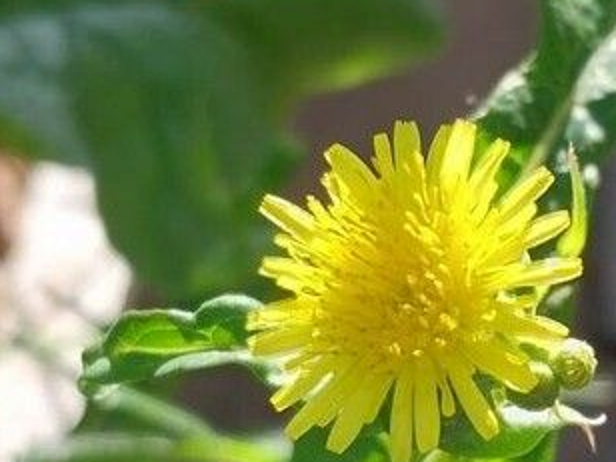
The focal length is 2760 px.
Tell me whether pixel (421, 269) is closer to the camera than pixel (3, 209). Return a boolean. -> True
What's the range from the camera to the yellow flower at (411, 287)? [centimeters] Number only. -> 19.4
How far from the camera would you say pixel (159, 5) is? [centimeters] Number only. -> 24.7
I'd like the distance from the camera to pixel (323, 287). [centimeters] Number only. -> 19.5
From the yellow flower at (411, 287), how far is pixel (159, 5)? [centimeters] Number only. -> 6.2
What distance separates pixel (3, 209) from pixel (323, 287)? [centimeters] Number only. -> 9.9
